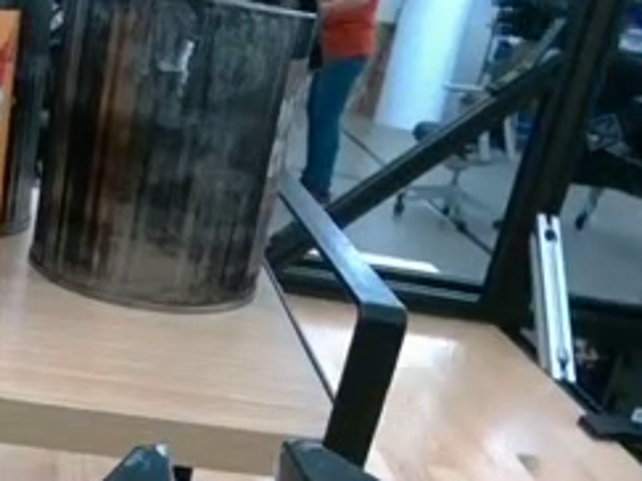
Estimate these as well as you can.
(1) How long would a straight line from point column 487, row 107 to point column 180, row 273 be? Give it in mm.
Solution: 560 millimetres.
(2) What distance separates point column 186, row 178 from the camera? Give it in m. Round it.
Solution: 0.25 metres.
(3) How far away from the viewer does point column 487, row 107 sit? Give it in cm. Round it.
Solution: 77 centimetres.
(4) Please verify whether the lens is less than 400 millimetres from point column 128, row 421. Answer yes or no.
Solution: Yes.
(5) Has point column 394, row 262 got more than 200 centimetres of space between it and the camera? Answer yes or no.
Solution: No.
